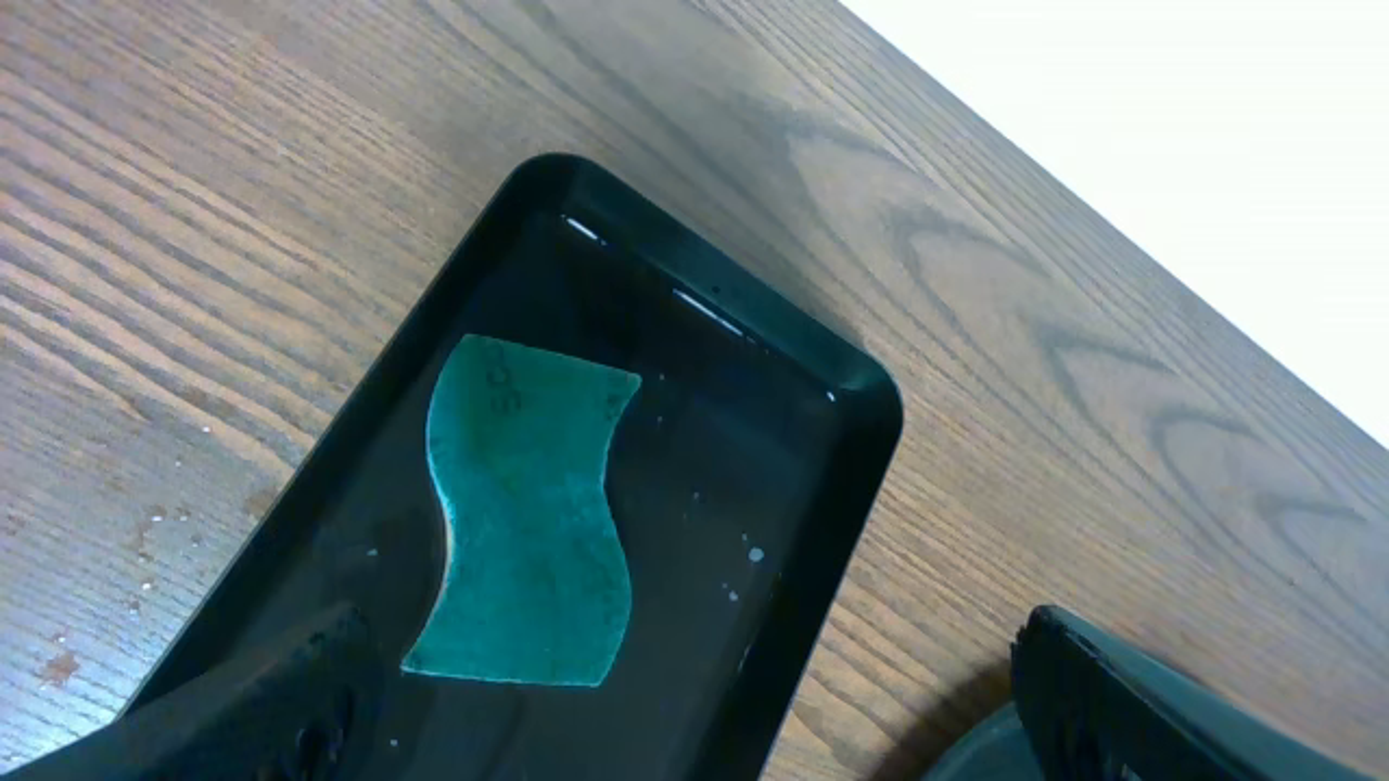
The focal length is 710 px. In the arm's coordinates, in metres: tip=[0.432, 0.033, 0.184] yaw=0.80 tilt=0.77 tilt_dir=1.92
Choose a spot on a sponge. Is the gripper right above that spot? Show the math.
Sponge: pixel (528, 521)
Spot straight below the gripper: (515, 583)
Gap right in the picture ≈ 0.003 m
Gap up in the picture ≈ 0.021 m
Picture right, in the arm's axes = (cos(yaw), sin(yaw)) = (cos(0.80), sin(0.80)) = (0.697, 0.717)
Picture up, in the arm's axes = (-sin(yaw), cos(yaw)) = (-0.717, 0.697)
Move = gap right * picture right + gap up * picture up = 0.003 * (0.697, 0.717) + 0.021 * (-0.717, 0.697) = (-0.013, 0.017) m
Target = tip + move = (0.432, 0.033) + (-0.013, 0.017) = (0.419, 0.050) m
Length of the move = sqrt((-0.013)^2 + 0.017^2) = 0.021 m
Lined up (within 0.02 m)? 0.021 >= 0.02, so no
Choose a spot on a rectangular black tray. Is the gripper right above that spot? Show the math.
Rectangular black tray: pixel (836, 469)
Spot straight below the gripper: (515, 583)
Gap right in the picture ≈ 0.141 m
Gap up in the picture ≈ 0.047 m
Picture right, in the arm's axes = (cos(yaw), sin(yaw)) = (cos(0.80), sin(0.80)) = (0.697, 0.717)
Picture up, in the arm's axes = (-sin(yaw), cos(yaw)) = (-0.717, 0.697)
Move = gap right * picture right + gap up * picture up = 0.141 * (0.697, 0.717) + 0.047 * (-0.717, 0.697) = (0.065, 0.134) m
Target = tip + move = (0.432, 0.033) + (0.065, 0.134) = (0.497, 0.167) m
Length of the move = sqrt(0.065^2 + 0.134^2) = 0.149 m
Lined up (within 0.02 m)? 0.149 >= 0.02, so no
